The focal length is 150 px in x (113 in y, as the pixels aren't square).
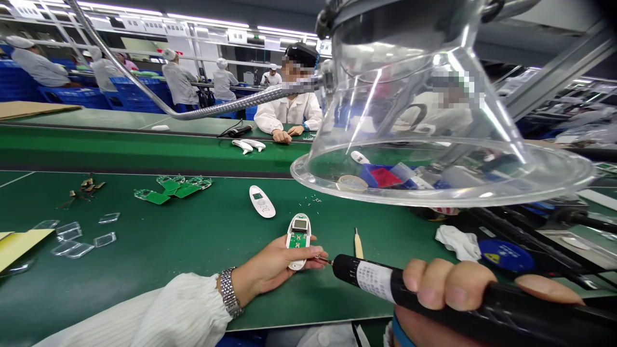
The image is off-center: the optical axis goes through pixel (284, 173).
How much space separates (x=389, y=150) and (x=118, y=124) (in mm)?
1327

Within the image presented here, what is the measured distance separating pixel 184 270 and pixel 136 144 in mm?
576

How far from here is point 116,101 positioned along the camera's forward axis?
2606 millimetres

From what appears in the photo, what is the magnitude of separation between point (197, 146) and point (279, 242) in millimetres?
571

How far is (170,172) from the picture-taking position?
0.417 m

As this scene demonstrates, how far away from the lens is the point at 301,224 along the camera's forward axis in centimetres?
27.4

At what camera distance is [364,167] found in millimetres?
422

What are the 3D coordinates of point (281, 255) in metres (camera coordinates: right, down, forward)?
(-0.004, 0.148, 0.205)

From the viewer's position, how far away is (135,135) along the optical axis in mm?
566

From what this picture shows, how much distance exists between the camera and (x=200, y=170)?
1.464 feet

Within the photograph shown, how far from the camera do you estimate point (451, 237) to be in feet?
1.014

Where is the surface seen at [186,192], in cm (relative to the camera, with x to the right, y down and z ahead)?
(-23.4, 5.8, 35.7)

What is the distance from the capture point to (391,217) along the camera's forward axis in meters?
0.364

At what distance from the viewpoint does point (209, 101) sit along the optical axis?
355.5cm

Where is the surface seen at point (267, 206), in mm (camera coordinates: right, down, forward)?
(-41, 101, 353)
